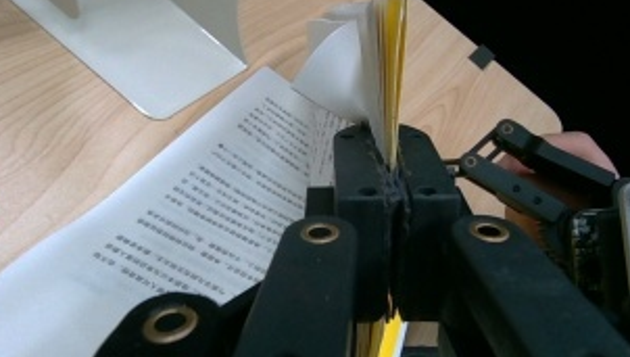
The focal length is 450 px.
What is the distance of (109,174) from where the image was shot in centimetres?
23.5

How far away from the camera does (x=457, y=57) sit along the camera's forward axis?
459mm

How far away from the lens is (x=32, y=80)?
0.246m

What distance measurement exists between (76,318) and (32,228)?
46 millimetres

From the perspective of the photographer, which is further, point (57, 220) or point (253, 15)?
point (253, 15)

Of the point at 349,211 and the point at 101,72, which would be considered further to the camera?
the point at 101,72

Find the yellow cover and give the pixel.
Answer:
[395,38]

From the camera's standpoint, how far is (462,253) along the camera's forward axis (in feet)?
0.230

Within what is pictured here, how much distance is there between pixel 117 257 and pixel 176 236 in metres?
0.028

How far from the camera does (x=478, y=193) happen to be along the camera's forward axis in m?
0.347

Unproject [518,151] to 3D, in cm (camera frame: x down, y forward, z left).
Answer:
(-1.3, 20.3, -9.4)

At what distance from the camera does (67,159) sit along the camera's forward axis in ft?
0.756

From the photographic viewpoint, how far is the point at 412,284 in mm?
87

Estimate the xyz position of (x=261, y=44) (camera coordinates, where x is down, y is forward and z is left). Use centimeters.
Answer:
(-10.0, 33.9, 3.9)

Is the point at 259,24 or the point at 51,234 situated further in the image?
the point at 259,24

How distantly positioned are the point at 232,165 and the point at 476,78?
0.978 feet

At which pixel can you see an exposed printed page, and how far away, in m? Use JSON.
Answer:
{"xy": [197, 205], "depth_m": 0.246}

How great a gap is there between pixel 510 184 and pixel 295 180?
13.0 cm

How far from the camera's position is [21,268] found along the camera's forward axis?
0.648 ft
